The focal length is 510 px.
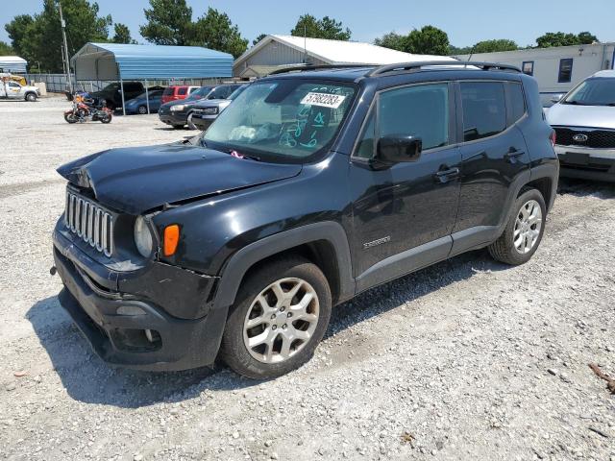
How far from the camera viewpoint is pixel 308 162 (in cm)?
317

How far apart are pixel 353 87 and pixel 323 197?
88 centimetres

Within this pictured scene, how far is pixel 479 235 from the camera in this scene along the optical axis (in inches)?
168

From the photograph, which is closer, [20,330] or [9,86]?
[20,330]

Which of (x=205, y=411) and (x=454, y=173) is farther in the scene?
(x=454, y=173)

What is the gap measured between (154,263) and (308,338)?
1.13 metres

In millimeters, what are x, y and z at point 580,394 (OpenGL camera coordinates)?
(1620, -971, -3016)

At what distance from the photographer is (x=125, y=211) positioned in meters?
2.68

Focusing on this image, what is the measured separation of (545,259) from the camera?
5.13 m

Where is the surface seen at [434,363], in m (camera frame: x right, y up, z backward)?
(0.83, -0.87, -3.33)

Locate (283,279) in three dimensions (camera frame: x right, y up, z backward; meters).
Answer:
(-0.14, -0.28, -2.97)

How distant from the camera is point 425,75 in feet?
12.4

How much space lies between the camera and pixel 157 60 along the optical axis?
28.9m

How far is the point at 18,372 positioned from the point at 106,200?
1.36 m

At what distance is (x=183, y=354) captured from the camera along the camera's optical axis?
2719 mm

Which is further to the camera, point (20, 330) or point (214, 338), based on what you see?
point (20, 330)

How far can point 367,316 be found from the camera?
3.96 meters

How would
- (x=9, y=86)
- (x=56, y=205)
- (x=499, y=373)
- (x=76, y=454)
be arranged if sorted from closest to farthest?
(x=76, y=454), (x=499, y=373), (x=56, y=205), (x=9, y=86)

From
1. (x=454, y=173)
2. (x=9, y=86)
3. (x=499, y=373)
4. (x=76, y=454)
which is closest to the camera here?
(x=76, y=454)

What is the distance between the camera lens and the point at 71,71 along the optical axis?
2339 inches

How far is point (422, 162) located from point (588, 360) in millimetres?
1722

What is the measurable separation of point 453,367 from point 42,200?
651 cm

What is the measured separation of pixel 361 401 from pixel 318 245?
95 cm
